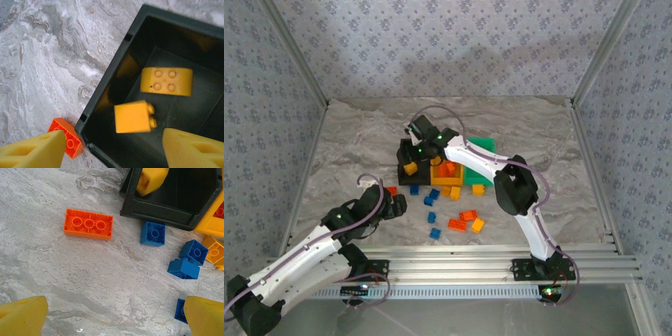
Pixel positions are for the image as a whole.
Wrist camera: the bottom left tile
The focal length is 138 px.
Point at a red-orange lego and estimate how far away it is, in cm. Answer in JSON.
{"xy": [88, 224], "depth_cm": 19.2}
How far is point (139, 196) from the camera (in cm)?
22.8
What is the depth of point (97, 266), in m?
0.200
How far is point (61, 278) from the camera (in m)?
0.185
